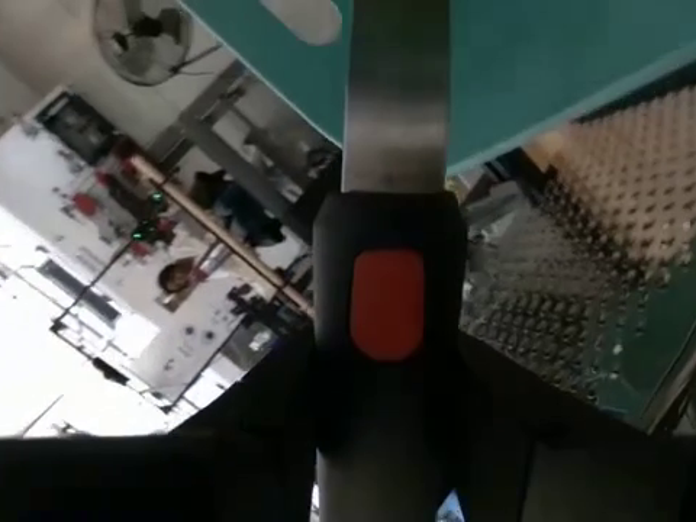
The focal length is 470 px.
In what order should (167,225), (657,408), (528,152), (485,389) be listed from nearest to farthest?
1. (485,389)
2. (657,408)
3. (528,152)
4. (167,225)

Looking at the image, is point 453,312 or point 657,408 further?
point 657,408

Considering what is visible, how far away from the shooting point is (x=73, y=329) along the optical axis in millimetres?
3379

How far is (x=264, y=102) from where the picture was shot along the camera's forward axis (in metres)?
2.799

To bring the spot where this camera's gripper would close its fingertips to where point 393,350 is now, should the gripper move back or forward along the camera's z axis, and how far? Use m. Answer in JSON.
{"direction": "back", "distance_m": 0.029}

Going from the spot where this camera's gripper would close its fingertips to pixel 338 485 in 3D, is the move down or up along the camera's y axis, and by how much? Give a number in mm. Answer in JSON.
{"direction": "down", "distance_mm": 23}

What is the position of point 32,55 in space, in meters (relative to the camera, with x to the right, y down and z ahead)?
(-2.583, -1.679, 3.743)

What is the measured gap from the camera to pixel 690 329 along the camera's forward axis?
0.418 feet

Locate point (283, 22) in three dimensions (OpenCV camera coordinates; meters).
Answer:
(-0.022, -0.081, 0.160)

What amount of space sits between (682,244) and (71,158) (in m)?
4.244

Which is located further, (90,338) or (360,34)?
(90,338)

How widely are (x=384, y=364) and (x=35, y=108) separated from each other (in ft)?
15.250

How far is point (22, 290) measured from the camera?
3361 millimetres

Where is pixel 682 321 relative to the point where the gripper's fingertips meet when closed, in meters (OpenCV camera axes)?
(0.086, -0.004, 0.022)

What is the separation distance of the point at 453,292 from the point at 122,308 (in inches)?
149.77

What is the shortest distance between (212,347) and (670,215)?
3607 millimetres

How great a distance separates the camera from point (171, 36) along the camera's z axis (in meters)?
2.393

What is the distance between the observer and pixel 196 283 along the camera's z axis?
354.0cm

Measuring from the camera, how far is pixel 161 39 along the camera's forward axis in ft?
7.788

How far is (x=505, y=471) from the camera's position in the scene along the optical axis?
6.6 centimetres

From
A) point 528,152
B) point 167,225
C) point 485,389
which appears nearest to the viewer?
point 485,389

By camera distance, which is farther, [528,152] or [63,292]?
[63,292]

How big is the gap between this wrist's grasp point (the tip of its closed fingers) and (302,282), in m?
2.751

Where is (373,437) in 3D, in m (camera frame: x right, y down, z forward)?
(0.004, 0.032, 0.084)

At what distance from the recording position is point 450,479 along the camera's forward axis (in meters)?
0.089

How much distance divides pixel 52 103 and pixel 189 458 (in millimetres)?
4489

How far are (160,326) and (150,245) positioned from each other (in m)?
0.617
